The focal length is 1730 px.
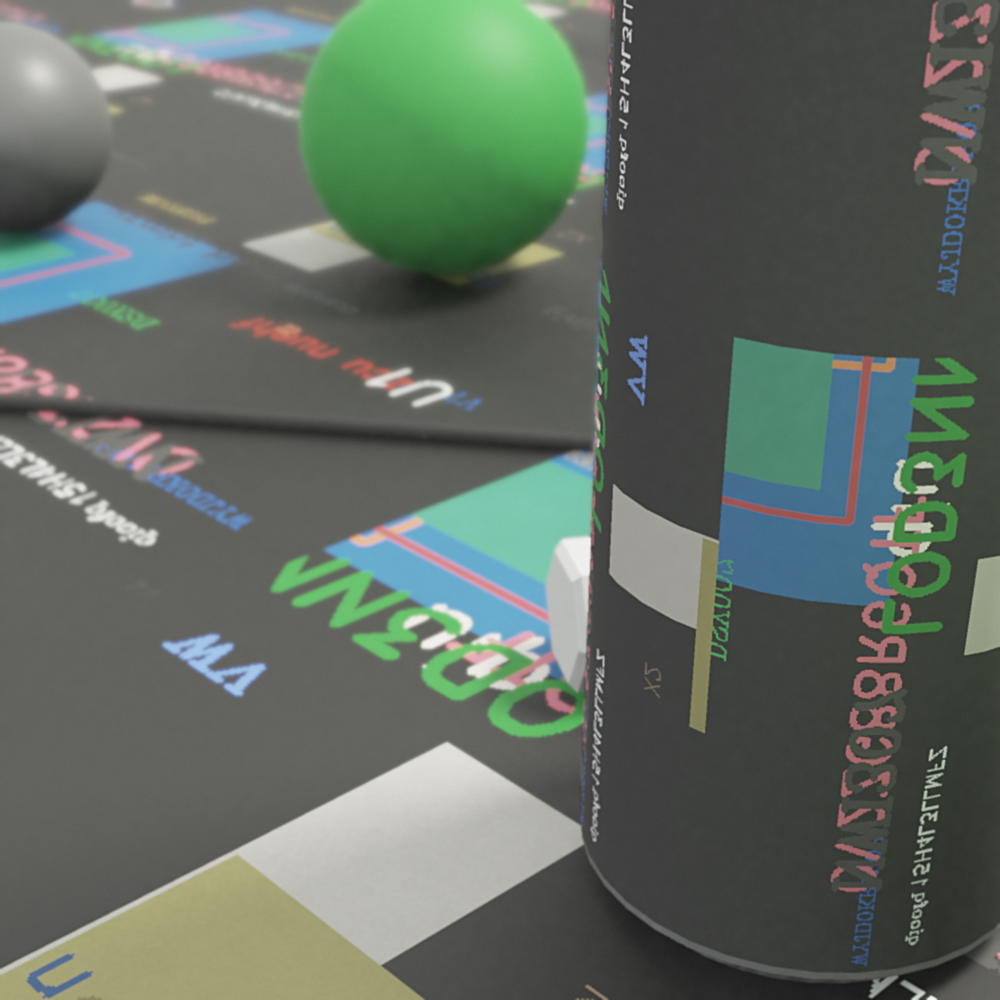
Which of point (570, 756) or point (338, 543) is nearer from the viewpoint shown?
point (570, 756)

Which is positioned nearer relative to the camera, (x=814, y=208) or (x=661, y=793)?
(x=814, y=208)

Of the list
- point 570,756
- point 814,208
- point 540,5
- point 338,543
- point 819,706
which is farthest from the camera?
point 540,5

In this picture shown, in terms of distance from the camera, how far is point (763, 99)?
14.9cm

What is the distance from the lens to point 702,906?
186 mm

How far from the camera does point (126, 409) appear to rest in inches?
12.90

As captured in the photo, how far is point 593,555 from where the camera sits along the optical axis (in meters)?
0.190

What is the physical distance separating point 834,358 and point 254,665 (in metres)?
0.120

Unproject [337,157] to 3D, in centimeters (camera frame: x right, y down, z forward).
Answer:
(-3.5, -7.5, 37.8)

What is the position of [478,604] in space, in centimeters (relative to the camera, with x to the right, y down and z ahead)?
(-0.3, 1.6, 26.6)

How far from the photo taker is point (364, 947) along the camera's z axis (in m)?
0.195

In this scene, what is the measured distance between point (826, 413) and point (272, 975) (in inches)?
3.46

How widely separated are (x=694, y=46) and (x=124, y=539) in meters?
0.161

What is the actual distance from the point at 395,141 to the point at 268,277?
0.055 metres

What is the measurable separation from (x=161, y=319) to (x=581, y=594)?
6.90 inches

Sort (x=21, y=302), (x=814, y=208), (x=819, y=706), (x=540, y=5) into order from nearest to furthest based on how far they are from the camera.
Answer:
(x=814, y=208)
(x=819, y=706)
(x=21, y=302)
(x=540, y=5)

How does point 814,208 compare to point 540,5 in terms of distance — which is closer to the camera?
point 814,208

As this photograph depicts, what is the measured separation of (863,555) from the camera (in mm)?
163

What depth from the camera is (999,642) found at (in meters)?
0.171

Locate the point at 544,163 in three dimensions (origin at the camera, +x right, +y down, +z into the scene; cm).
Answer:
(1.0, -7.3, 37.8)

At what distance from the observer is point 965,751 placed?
6.89 inches

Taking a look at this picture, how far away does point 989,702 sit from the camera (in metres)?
0.174

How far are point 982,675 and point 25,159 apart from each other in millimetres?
301
